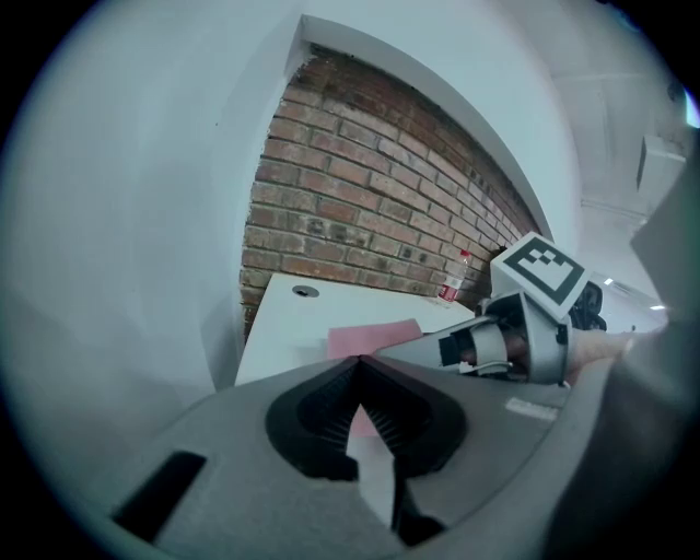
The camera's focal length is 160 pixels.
[request] What distance separates the cloth at (372, 339) from the surface at (228, 254)?
[reply] ~39.8 cm
[request] How distant is the surface at (492, 329) from the surface at (298, 304)?
[reply] ~32.8 cm
[request] depth from camera for the cloth at (372, 339)
[reply] ~15.3 cm
